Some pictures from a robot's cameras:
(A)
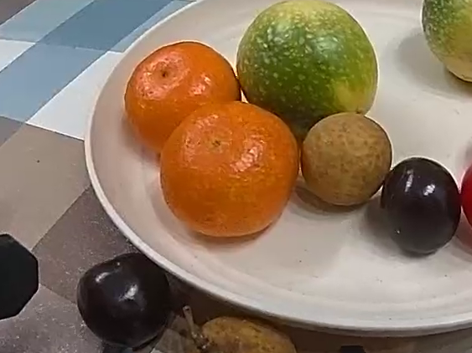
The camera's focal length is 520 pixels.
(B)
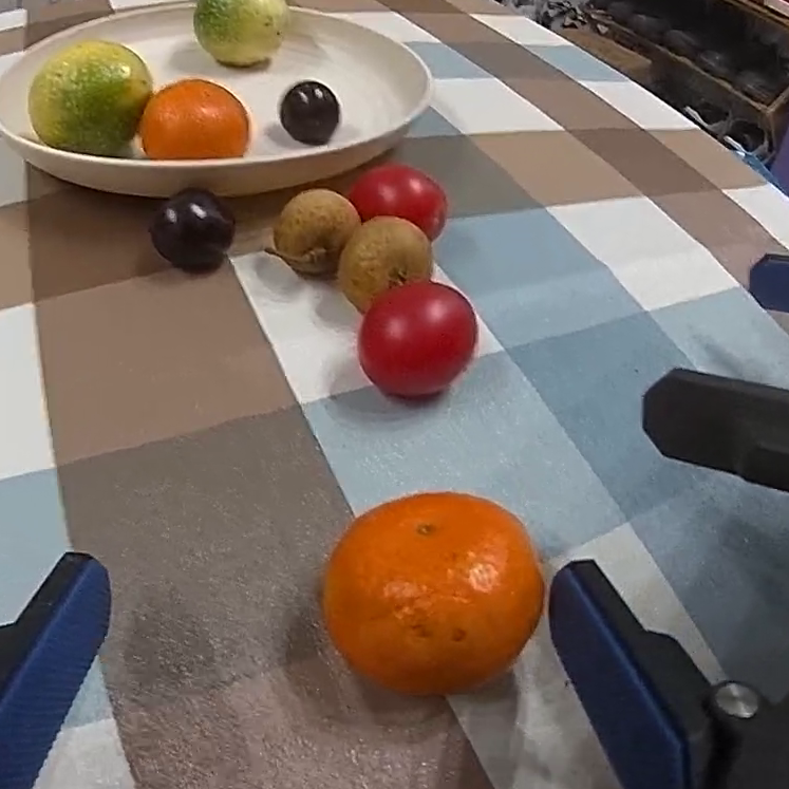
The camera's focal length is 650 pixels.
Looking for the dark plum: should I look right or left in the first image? Left
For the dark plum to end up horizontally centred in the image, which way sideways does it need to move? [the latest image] Right
